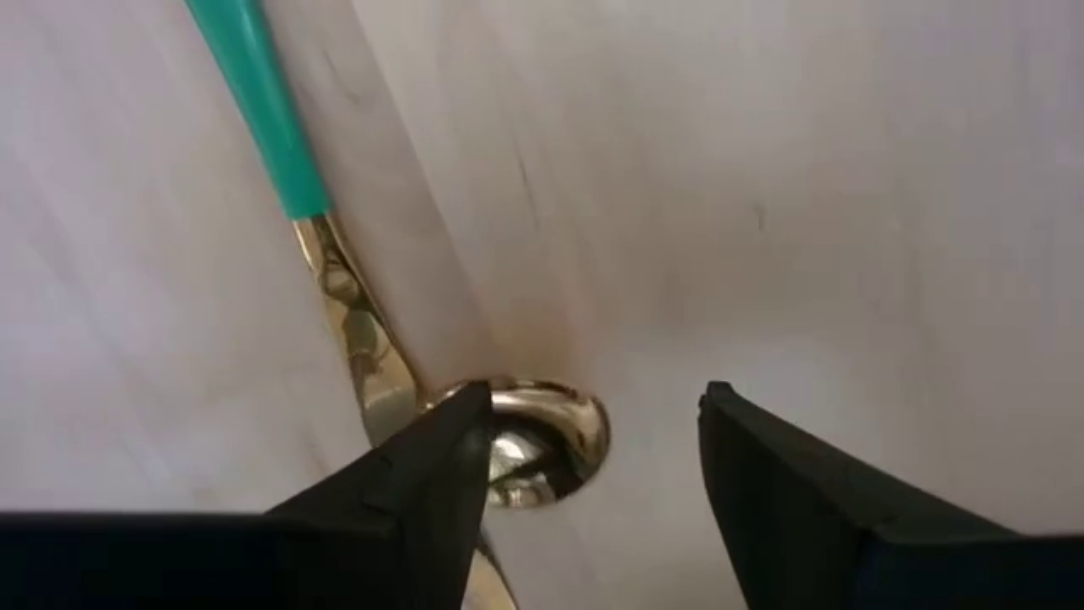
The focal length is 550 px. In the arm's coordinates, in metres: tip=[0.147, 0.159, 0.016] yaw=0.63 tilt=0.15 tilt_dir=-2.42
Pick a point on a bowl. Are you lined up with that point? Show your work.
Bowl: pixel (507, 444)
Where the gripper would land: (604, 346)
Gap right in the image ≈ -0.021 m
Gap up in the image ≈ -0.019 m
Image right, in the arm's axes = (cos(yaw), sin(yaw)) = (cos(0.63), sin(0.63)) = (0.808, 0.589)
Image up, in the arm's axes = (-sin(yaw), cos(yaw)) = (-0.589, 0.808)
Move = gap right × image right + gap up × image up = -0.021 × (0.808, 0.589) + (-0.019) × (-0.589, 0.808) = (-0.006, -0.028) m
Goal = tip + move = (0.147, 0.159) + (-0.006, -0.028) = (0.141, 0.131) m
Distance to move = √((-0.006)² + (-0.028)²) = 0.029 m
Lined up (within 0.02 m)? 0.029 ≥ 0.02, so no
